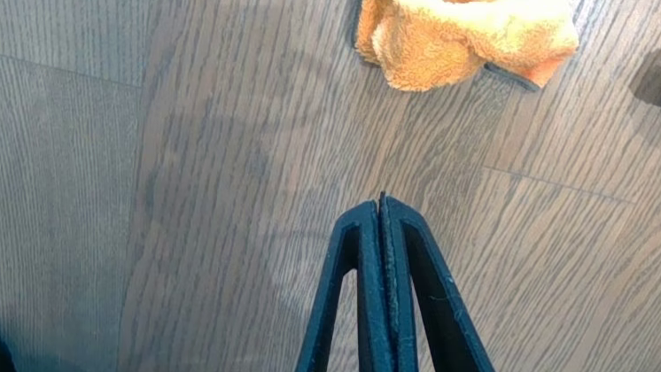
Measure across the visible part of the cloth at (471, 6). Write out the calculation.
Actual size ≈ 12.7 cm
Opposite edges: (361, 6), (571, 6)
Size in pixels = 571 - 361 = 210 px
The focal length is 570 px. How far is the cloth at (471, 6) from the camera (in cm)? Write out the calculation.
Distance from the camera = focal length * actual size / size in pixels = 570 * 12.7 / 210 = 34.5 cm
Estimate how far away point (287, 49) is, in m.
0.40
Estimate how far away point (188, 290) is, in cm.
48.4
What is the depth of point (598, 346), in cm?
49.0
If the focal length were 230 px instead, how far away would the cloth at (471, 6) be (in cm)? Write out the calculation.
Distance from the camera = focal length * actual size / size in pixels = 230 * 12.7 / 210 = 13.9 cm
